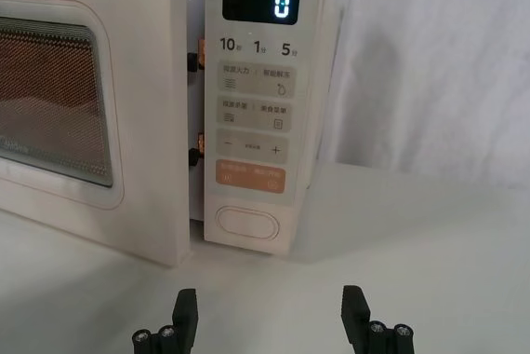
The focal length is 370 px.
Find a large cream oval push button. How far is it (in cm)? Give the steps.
Pixel: (249, 223)
Opposite edges: (216, 216), (278, 229)
Span in pixels = √((278 − 216)² + (229 − 216)²) = 63 px
Real span ≈ 5.7 cm
Distance from the camera = focal length × real span ÷ span in pixels = 370 × 5.7 ÷ 63 = 33.5 cm
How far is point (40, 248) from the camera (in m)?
0.339
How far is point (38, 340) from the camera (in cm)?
25.4
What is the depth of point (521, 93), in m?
0.544
